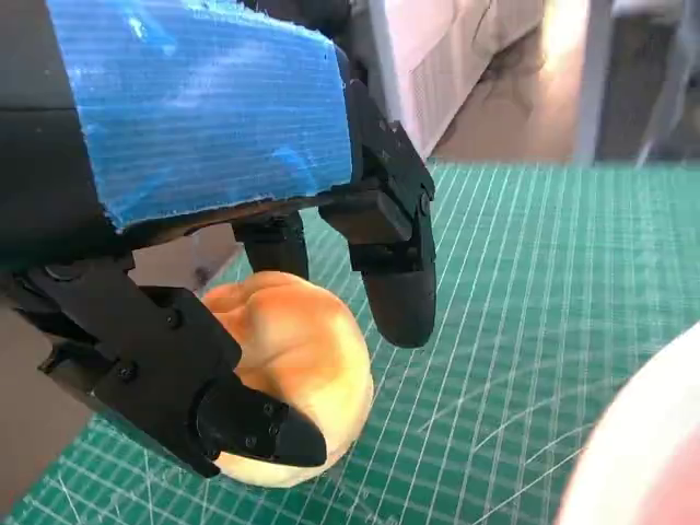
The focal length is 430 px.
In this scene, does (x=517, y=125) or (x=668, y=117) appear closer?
(x=668, y=117)

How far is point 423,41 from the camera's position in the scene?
1.459 meters

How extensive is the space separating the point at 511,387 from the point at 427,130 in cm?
156.4

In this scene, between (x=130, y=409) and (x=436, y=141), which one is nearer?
(x=130, y=409)

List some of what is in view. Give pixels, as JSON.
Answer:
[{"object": "bun", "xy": [296, 365]}]

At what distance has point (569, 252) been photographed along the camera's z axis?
0.249 metres

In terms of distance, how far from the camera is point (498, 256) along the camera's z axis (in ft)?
0.849

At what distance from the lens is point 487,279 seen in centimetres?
24.6

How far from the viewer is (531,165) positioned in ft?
1.073

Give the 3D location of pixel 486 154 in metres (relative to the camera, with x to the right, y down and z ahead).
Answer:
(0.522, -0.419, 1.624)

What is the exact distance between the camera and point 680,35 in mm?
729

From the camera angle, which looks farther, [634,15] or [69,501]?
[634,15]

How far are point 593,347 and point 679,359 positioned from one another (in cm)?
12.4

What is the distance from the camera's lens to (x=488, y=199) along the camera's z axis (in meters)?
0.306

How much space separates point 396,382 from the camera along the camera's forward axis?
207 mm

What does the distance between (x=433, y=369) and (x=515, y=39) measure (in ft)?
8.634

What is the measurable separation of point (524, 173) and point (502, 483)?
0.232m

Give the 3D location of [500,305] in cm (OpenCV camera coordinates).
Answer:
(8.1, 2.2, 22.9)
